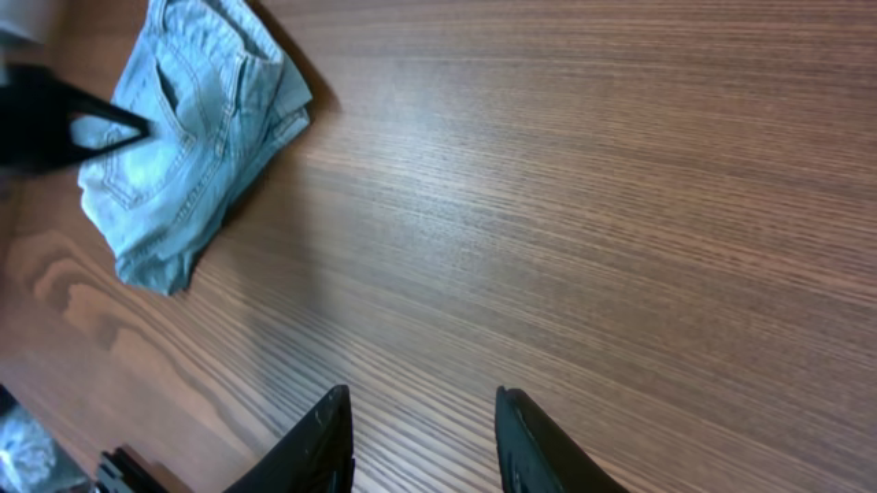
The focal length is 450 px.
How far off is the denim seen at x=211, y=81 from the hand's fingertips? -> about 16.7 inches
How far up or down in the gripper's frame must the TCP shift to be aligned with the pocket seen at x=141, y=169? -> down: 1.5 inches
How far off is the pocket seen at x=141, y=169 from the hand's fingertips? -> about 17.7 inches
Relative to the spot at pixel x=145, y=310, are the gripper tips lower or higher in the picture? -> lower
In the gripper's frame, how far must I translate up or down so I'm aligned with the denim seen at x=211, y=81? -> up: 1.5 inches
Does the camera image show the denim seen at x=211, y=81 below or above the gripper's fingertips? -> above
